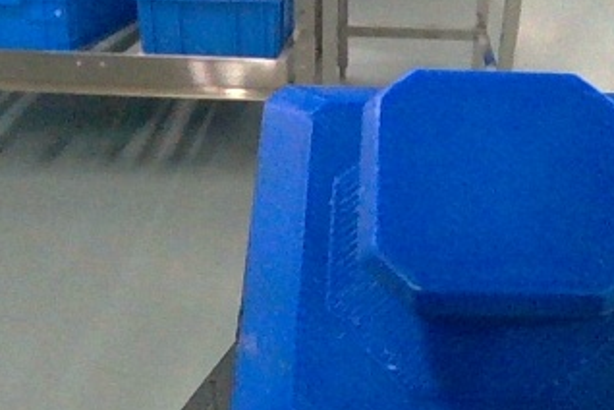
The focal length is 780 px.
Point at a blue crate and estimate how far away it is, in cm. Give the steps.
Position in the image: (180, 20)
Edge pixels: (138, 5), (290, 5)
Span in pixels = 290 - 138 = 152 px
Real span: about 36.4 cm
Distance = focal length * real span / span in pixels = 780 * 36.4 / 152 = 186.8 cm
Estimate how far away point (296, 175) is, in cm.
7.8
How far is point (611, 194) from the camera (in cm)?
6.8
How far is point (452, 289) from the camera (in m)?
0.061
